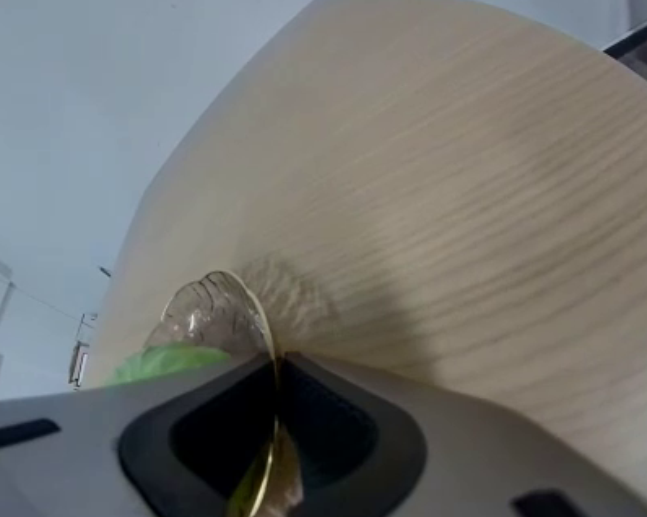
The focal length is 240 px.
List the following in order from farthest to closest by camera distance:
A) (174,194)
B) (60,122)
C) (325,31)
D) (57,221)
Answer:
(57,221) > (60,122) > (174,194) > (325,31)

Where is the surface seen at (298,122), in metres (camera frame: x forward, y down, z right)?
(0.205, -0.124, -0.020)

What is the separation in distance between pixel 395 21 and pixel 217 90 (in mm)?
618

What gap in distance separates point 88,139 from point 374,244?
105.3 centimetres

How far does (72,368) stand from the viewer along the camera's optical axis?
132.4cm

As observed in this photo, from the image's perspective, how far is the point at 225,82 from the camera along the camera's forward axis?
56.2cm

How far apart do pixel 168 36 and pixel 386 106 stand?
70.0 centimetres

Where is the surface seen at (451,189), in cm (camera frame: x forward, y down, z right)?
(10.0, -2.8, 5.5)

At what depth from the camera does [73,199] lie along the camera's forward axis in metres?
0.765

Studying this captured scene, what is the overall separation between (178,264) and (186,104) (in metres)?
0.629

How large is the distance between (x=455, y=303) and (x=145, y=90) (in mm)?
877

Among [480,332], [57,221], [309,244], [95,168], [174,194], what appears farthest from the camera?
[57,221]

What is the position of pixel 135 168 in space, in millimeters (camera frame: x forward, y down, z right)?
(732, -346, -714)

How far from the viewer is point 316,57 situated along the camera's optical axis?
0.246m

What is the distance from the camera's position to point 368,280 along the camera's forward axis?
4.33 inches

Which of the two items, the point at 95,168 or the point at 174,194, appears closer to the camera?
the point at 174,194

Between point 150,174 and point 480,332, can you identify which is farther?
point 150,174

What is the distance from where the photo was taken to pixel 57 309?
1.453 m

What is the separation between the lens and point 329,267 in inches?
4.95

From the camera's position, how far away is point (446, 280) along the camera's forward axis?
90 mm

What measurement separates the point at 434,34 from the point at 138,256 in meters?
0.569

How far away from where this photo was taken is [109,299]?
0.481m

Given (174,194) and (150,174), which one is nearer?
(174,194)
